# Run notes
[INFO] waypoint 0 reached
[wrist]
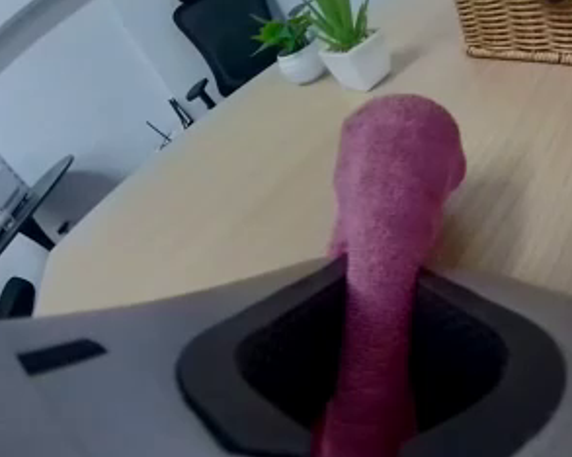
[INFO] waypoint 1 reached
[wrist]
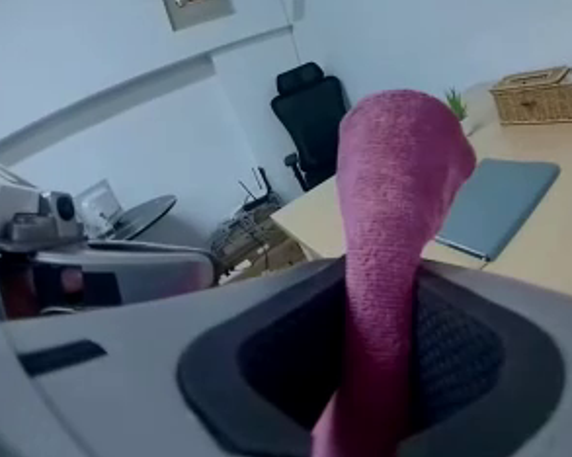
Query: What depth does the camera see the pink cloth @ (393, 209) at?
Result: The depth is 3.6 in.
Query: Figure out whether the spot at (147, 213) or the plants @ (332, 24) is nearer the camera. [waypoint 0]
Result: The plants @ (332, 24), it seems.
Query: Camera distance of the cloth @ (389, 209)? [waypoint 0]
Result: It's roughly 3.6 in from the lens.
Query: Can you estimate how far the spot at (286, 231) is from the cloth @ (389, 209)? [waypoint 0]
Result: Estimated: 4.6 in.
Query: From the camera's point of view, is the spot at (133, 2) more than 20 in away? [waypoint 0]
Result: Yep
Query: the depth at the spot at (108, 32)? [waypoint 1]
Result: Its depth is about 66.5 in.
